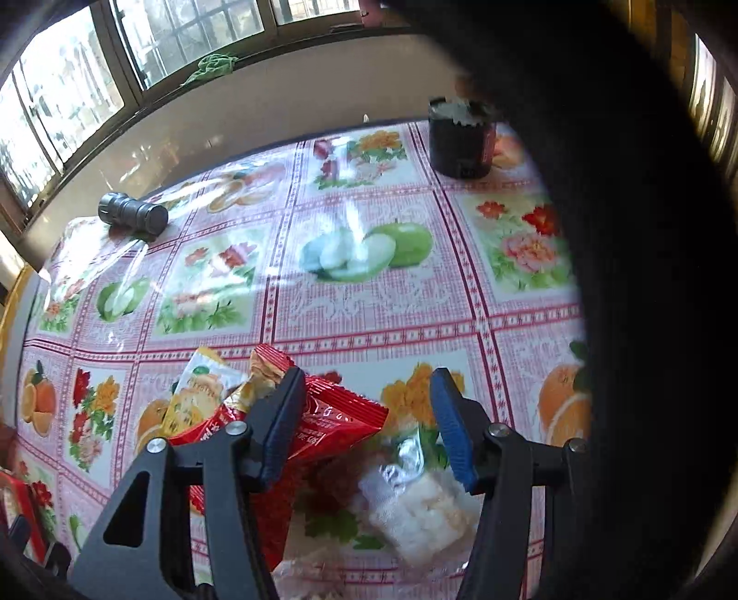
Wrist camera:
distance from camera to the surface at (370, 538): 4 inches
camera depth of the surface at (175, 253): 8 inches
nearer to lens (the surface at (392, 299) / the surface at (205, 225)): the surface at (392, 299)
